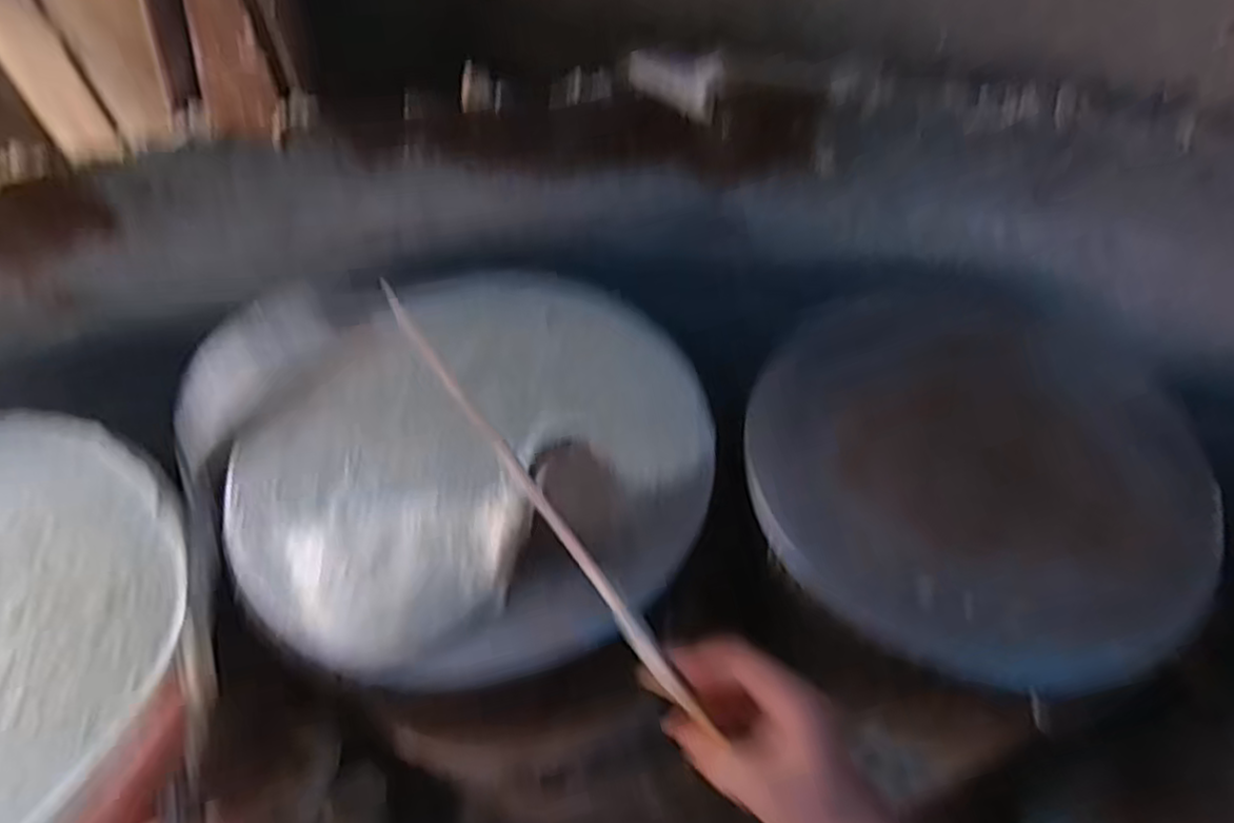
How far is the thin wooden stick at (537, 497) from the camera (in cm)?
45.3
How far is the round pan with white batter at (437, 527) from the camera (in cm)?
59.6
